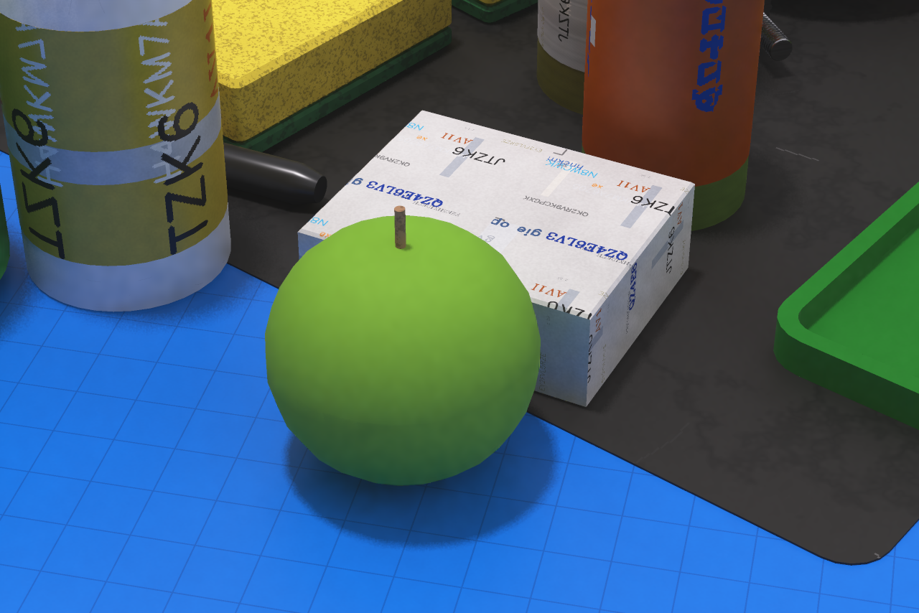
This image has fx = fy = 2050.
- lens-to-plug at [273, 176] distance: 22.9 inches
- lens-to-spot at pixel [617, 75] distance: 21.8 inches
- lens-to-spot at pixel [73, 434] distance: 20.0 inches
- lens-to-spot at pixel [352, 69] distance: 24.7 inches
